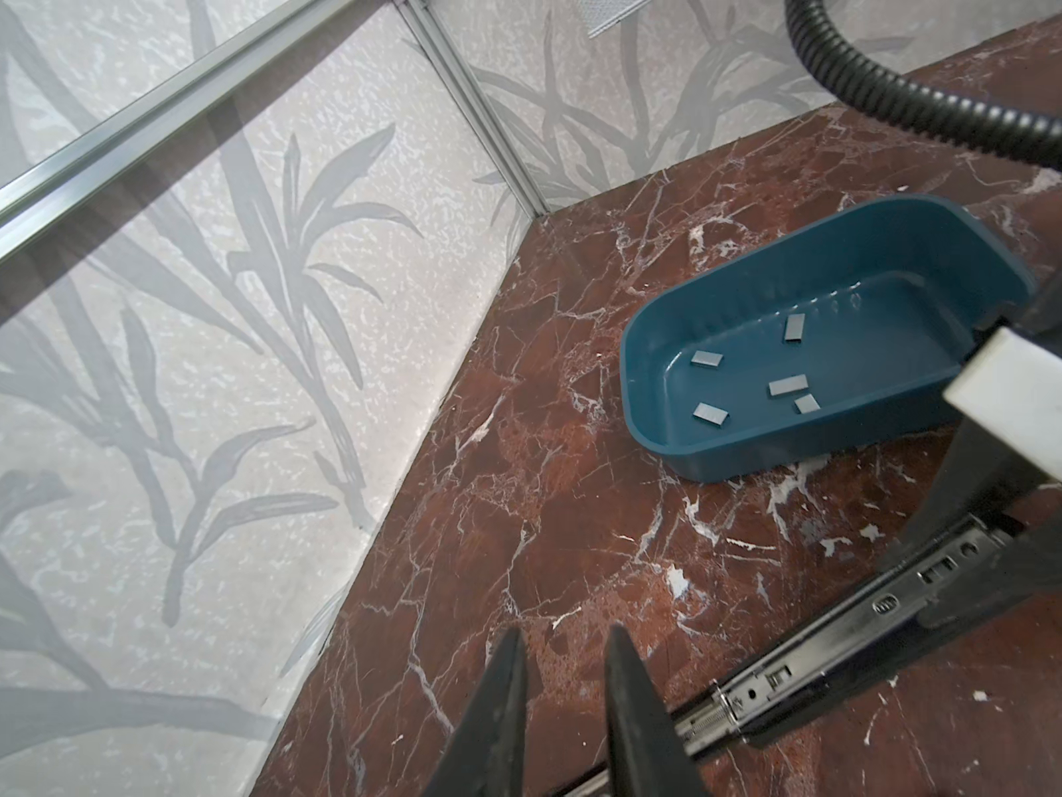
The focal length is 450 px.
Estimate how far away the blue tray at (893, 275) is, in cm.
34.0
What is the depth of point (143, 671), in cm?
39.0
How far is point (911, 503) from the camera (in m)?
0.27
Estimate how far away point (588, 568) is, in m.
0.36
